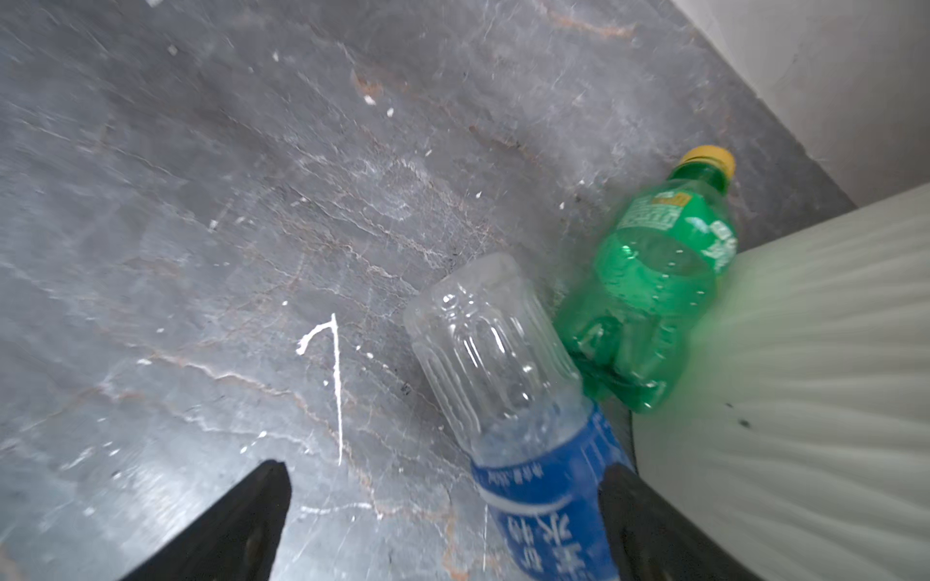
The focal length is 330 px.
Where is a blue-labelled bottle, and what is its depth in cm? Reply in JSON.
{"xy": [534, 434], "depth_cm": 12.3}
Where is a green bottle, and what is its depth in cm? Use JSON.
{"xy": [625, 321], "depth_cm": 14.7}
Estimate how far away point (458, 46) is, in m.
0.223
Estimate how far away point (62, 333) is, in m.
0.148
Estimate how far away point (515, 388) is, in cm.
12.6
